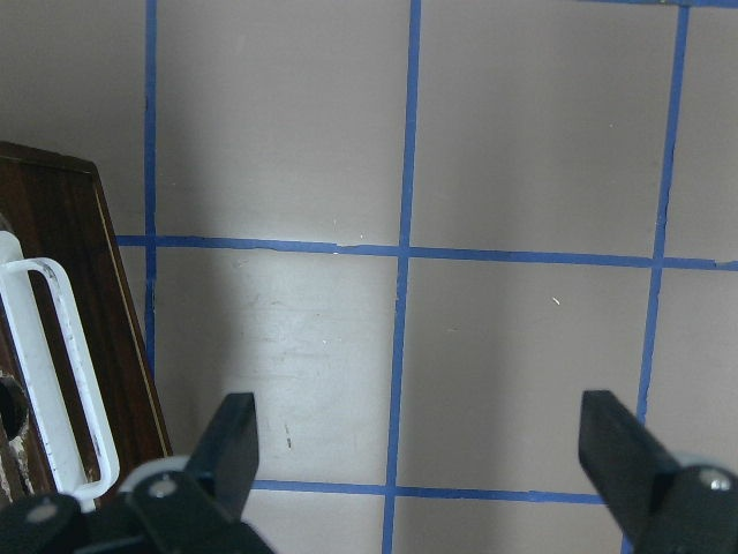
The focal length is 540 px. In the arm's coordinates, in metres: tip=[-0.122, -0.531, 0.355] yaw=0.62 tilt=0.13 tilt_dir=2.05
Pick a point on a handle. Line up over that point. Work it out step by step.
Handle: at (87, 374)
Spot straight below the gripper: (393, 287)
Error right in the picture ≈ -0.203 m
Error up in the picture ≈ -0.038 m
Picture right, in the arm's axes = (cos(yaw), sin(yaw)) = (cos(0.62), sin(0.62)) = (0.814, 0.581)
Picture up, in the arm's axes = (-sin(yaw), cos(yaw)) = (-0.581, 0.814)
Move = error right * picture right + error up * picture up = -0.203 * (0.814, 0.581) + (-0.038) * (-0.581, 0.814) = (-0.143, -0.149) m
Target = tip + move = (-0.122, -0.531) + (-0.143, -0.149) = (-0.265, -0.680) m
Distance to move = sqrt((-0.143)^2 + (-0.149)^2) = 0.207 m
Already lined up (within 0.02 m)? 0.207 >= 0.02, so no
